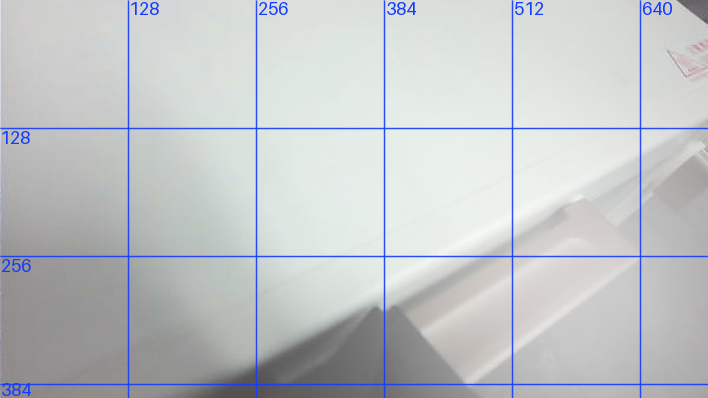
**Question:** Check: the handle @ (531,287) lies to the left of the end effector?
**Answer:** No

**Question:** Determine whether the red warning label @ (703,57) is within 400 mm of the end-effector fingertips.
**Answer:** Yes

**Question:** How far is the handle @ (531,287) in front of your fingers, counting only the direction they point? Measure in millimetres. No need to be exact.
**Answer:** 24 mm

